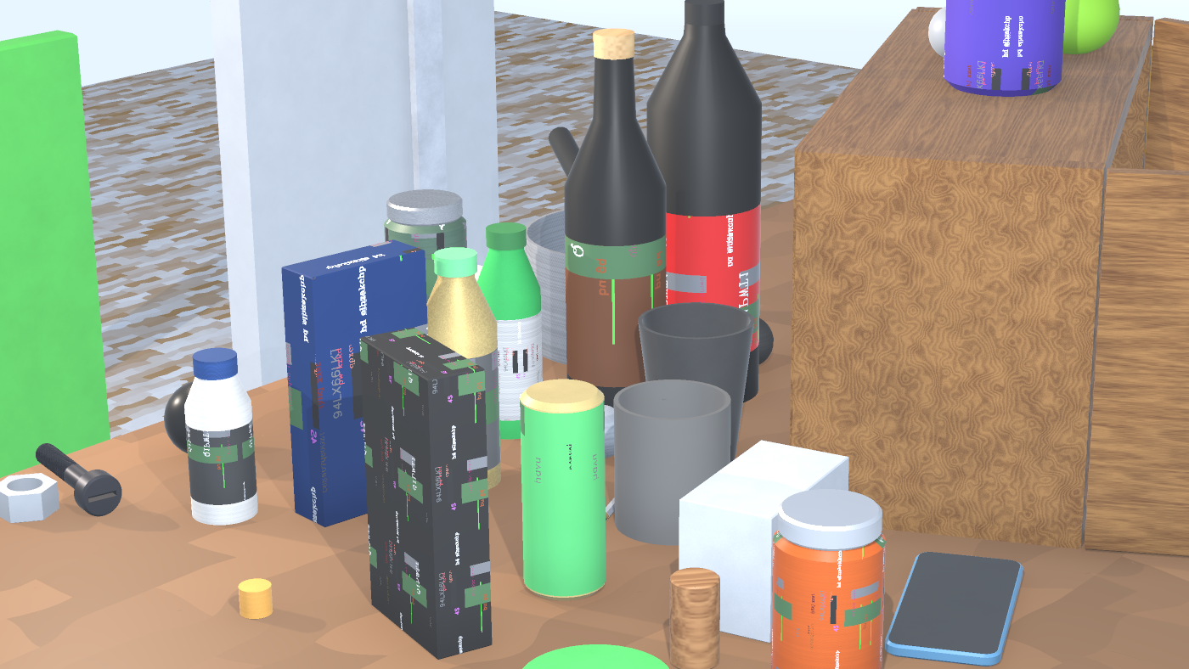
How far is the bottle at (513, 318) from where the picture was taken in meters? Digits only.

1.74

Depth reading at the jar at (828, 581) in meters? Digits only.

1.34

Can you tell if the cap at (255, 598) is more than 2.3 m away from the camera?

No.

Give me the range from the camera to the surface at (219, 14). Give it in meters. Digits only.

3.77

